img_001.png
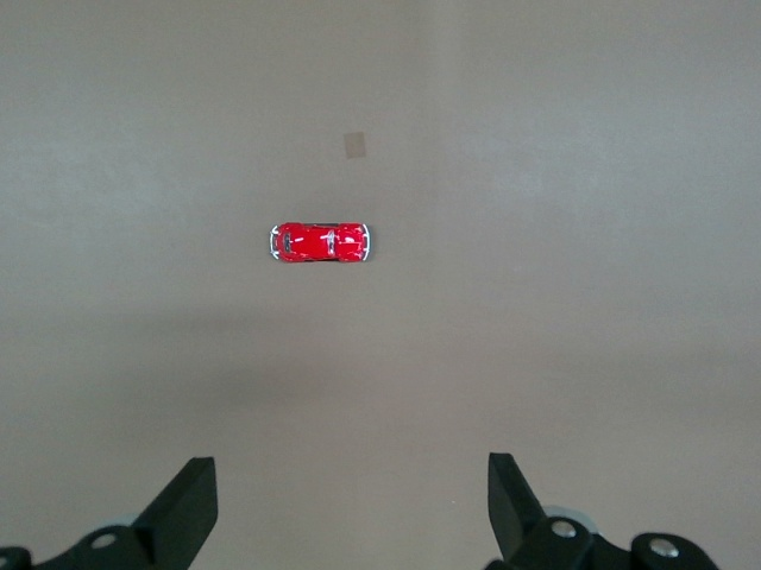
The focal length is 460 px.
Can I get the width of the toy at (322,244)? 4.1 centimeters.
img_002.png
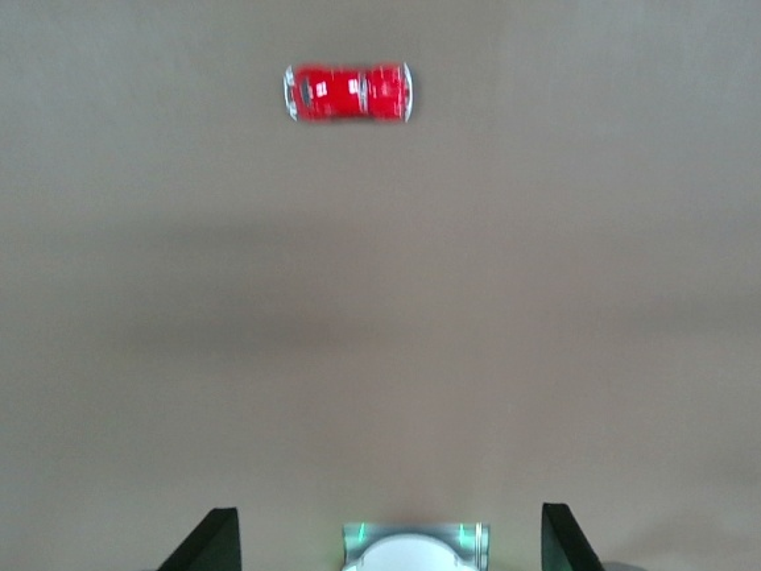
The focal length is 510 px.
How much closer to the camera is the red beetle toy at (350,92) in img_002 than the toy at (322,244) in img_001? 7.6 centimeters.
